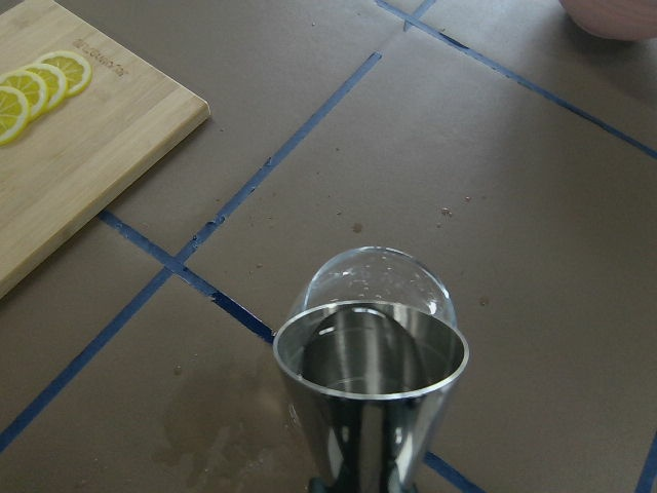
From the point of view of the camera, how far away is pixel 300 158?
0.455 meters

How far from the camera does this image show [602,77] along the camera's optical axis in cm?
53.6

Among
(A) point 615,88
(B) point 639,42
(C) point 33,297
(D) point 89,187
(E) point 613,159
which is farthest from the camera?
(B) point 639,42

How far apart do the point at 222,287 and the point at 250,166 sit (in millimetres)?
121

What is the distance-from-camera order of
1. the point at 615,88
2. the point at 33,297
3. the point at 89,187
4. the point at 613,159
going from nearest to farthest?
the point at 33,297, the point at 89,187, the point at 613,159, the point at 615,88

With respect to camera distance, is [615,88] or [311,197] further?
[615,88]

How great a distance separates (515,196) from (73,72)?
43.7cm

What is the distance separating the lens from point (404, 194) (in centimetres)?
44.8

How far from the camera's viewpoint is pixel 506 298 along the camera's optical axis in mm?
411

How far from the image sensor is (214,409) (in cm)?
35.3

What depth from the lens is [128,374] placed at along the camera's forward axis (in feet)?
1.176

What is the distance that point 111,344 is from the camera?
36.7 centimetres

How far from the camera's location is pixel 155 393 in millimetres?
354

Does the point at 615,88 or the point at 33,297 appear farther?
the point at 615,88

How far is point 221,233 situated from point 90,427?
0.177 m

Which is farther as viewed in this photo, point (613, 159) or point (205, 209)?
point (613, 159)

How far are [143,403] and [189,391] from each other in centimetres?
3.3

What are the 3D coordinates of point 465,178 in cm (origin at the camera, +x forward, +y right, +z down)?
(46.2, 13.2, -6.9)

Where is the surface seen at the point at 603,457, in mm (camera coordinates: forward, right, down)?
(361, 208, 158)

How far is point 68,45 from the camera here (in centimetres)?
46.9

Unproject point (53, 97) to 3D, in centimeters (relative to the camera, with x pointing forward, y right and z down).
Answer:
(43.5, -25.1, -13.9)

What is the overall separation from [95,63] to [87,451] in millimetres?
353

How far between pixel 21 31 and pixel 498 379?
554 mm
